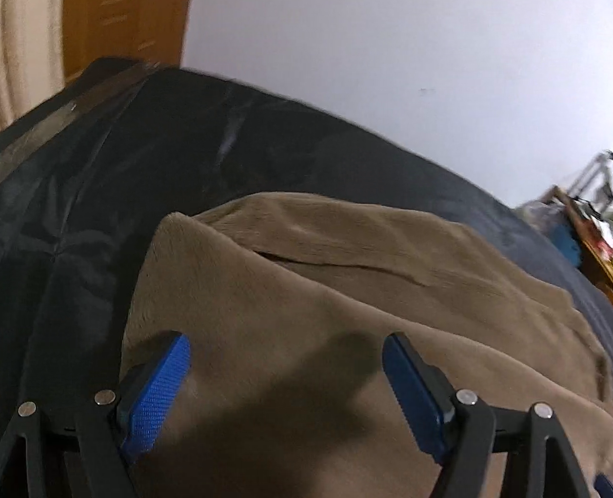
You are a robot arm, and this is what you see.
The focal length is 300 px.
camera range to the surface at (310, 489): 0.089 m
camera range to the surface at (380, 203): 0.245 m
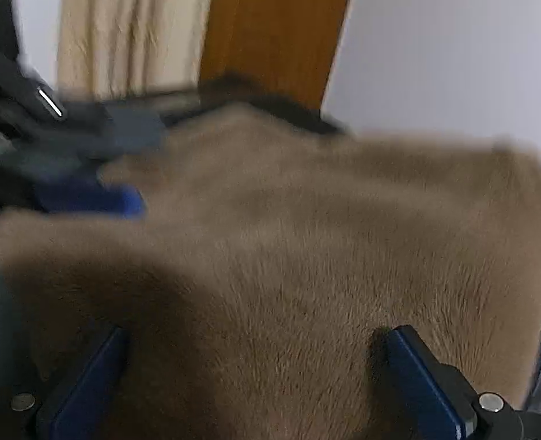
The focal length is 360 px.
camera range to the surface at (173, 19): 0.837 m
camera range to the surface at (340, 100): 1.789 m
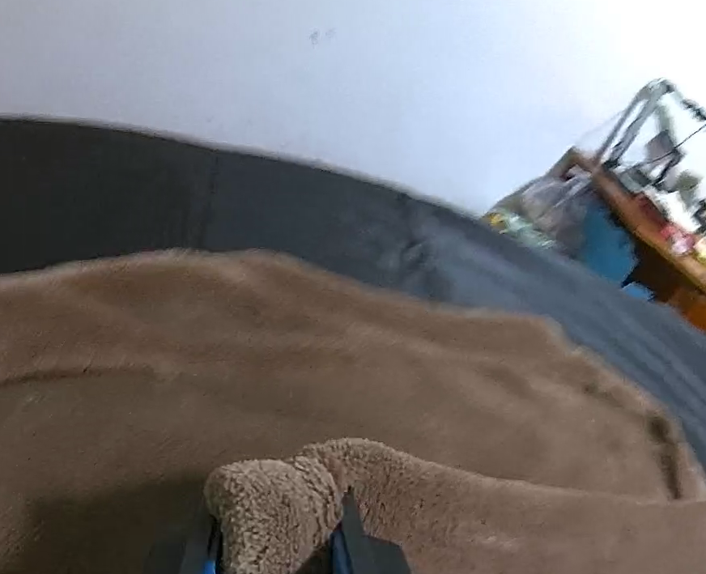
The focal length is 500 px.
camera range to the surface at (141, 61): 1.176 m
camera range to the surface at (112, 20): 1.080 m
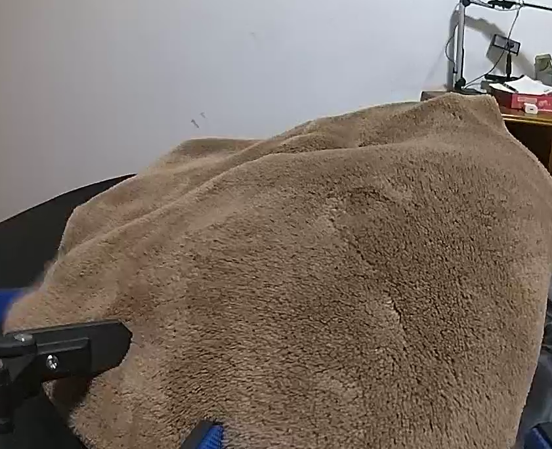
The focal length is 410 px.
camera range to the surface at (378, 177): 0.165 m
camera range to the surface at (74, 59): 1.456 m
